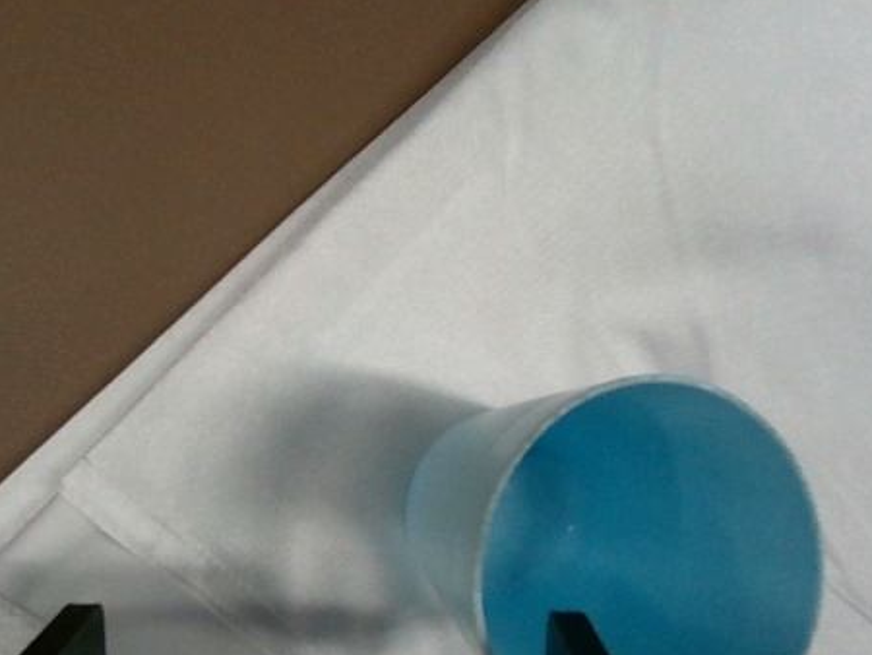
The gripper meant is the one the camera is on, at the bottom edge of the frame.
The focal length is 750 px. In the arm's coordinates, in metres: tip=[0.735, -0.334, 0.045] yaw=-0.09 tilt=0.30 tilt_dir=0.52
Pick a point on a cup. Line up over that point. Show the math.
Cup: pixel (659, 547)
Where the gripper would land: (303, 609)
Error right in the picture ≈ 0.084 m
Error up in the picture ≈ 0.017 m
Picture right, in the arm's axes = (cos(yaw), sin(yaw)) = (cos(-0.09), sin(-0.09)) = (0.996, -0.090)
Picture up, in the arm's axes = (-sin(yaw), cos(yaw)) = (0.090, 0.996)
Move = error right · picture right + error up · picture up = 0.084 · (0.996, -0.090) + 0.017 · (0.090, 0.996) = (0.085, 0.009) m
Target = tip + move = (0.735, -0.334) + (0.085, 0.009) = (0.820, -0.325) m
Distance to move = √(0.085² + 0.009²) = 0.085 m
Lined up to begin with (within 0.02 m)? 0.085 ≥ 0.02, so no
